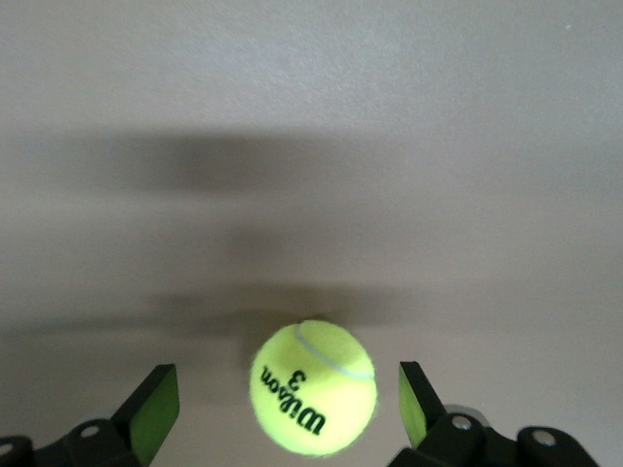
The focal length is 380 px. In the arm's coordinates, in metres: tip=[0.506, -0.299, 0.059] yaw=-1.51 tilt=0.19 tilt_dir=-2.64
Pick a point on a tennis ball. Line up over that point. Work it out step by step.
Tennis ball: at (312, 388)
Spot straight below the gripper: (285, 304)
Offset right in the image ~ 0.011 m
Offset up in the image ~ -0.018 m
Image right, in the arm's axes = (cos(yaw), sin(yaw)) = (cos(-1.51), sin(-1.51)) = (0.061, -0.998)
Image up, in the arm's axes = (-sin(yaw), cos(yaw)) = (0.998, 0.061)
Move = offset right * image right + offset up * image up = 0.011 * (0.061, -0.998) + (-0.018) * (0.998, 0.061) = (-0.017, -0.012) m
Goal = tip + move = (0.506, -0.299) + (-0.017, -0.012) = (0.489, -0.311) m
Length of the move = sqrt((-0.017)**2 + (-0.012)**2) = 0.021 m
Lined up before moving (within 0.02 m)? 0.021 >= 0.02, so no
